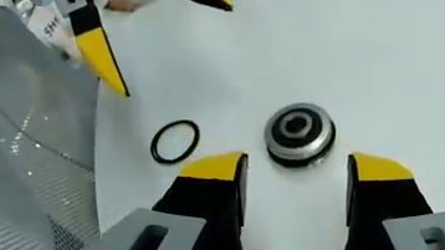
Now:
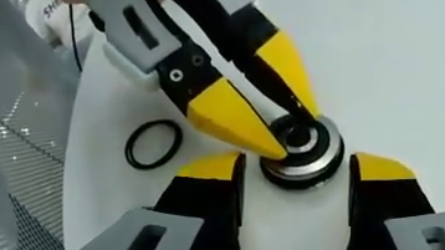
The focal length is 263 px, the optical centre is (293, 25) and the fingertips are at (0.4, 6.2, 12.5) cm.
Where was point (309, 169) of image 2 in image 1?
[306, 149]
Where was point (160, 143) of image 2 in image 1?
[182, 140]
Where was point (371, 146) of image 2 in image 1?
[368, 146]
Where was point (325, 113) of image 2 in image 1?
[317, 104]
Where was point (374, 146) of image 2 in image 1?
[371, 146]
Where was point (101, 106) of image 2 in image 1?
[123, 109]
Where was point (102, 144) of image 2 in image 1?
[128, 144]
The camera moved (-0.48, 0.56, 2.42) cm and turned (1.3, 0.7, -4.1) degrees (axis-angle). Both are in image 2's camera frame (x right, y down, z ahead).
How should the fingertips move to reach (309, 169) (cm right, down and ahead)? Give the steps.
In image 1: (306, 149)
Lens distortion: too large to triangulate
Depth ≈ 10.8 cm
Right of the camera ≈ 0.7 cm
Down from the camera ≈ 6.6 cm
From the fingertips = (right, down, depth) - fingertips = (0.7, 6.6, 10.8) - (0.4, 6.2, 12.5) = (0.3, 0.4, -1.7) cm
Would closing now pinch that exact spot? yes
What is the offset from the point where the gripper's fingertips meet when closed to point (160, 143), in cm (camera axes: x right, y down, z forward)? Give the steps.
In image 1: (182, 140)
Lens distortion: too large to triangulate
Depth ≈ 14.9 cm
Right of the camera ≈ -9.0 cm
Down from the camera ≈ 8.0 cm
From the fingertips = (right, down, depth) - fingertips = (-9.0, 8.0, 14.9) - (0.4, 6.2, 12.5) = (-9.4, 1.8, 2.4) cm
Would closing now pinch that exact spot? no
